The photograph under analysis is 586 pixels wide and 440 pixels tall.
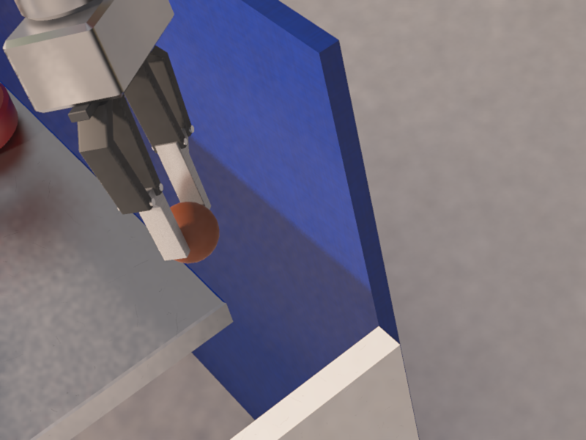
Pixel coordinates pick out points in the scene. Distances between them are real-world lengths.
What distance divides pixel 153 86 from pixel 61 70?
85 mm

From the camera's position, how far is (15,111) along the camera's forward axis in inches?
46.29

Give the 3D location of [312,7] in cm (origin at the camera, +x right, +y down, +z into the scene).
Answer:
(4.5, -49.6, 265.7)

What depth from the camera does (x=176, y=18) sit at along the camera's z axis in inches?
42.60

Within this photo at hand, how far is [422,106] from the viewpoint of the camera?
92.92 inches

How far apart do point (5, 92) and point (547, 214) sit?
3.989 feet

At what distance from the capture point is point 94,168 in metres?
0.648

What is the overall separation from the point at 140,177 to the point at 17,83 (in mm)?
1325

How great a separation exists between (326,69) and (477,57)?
5.293ft

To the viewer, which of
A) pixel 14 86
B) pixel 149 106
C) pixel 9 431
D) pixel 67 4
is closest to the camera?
pixel 67 4

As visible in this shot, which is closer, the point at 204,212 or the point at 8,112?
the point at 204,212

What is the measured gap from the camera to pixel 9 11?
165.7 centimetres

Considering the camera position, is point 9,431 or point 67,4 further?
point 9,431

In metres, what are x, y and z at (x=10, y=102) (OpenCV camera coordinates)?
(-0.289, -0.120, 1.164)

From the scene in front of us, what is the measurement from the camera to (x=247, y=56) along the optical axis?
98.7cm

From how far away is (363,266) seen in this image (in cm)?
105.2

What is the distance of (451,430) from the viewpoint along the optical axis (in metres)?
1.835
